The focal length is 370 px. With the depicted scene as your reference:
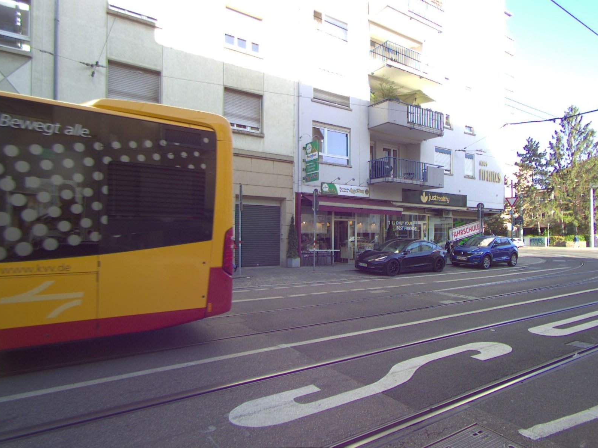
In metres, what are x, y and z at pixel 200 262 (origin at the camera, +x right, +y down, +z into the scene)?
(-1.28, 0.48, 4.82)

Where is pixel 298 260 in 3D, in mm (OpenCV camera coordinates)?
(-25, 1576, 16548)

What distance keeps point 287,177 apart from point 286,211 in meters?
1.47

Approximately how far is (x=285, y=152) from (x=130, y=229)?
1260cm

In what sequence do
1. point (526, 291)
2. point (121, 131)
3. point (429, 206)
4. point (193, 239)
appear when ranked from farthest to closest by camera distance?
point (429, 206) → point (526, 291) → point (193, 239) → point (121, 131)

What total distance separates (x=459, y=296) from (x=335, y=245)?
11.9 meters

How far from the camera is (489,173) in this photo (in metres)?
25.1

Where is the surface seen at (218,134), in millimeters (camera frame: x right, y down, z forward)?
(-1082, -1154, 5010)

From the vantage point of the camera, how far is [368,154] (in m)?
19.1

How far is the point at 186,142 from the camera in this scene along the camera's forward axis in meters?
4.66

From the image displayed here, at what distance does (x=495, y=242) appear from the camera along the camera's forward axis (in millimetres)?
18193

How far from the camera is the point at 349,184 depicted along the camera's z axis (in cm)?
1839

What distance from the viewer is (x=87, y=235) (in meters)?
4.15

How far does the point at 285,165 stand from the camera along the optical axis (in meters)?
16.5

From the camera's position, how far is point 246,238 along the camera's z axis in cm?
519

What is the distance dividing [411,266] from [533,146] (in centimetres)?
5399

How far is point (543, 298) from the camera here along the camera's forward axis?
27.0 ft

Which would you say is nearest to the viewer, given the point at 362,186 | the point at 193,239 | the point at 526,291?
the point at 193,239

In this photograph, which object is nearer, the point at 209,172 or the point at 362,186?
the point at 209,172

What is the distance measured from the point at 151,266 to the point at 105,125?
166cm

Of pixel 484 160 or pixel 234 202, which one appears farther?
pixel 484 160

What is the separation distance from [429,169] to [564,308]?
43.9 feet

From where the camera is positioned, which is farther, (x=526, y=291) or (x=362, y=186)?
(x=362, y=186)
